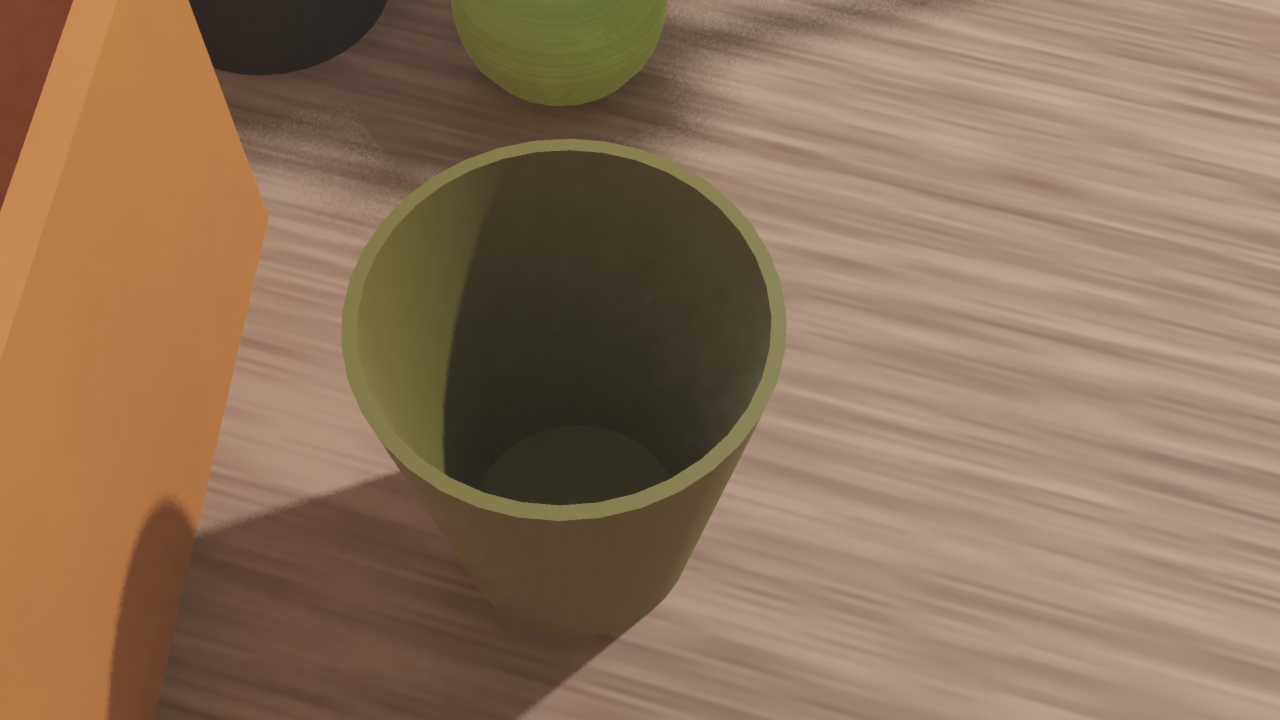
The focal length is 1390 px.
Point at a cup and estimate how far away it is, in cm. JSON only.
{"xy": [566, 369], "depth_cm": 35.0}
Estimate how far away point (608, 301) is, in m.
0.327
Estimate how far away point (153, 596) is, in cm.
32.9
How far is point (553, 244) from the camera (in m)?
0.312
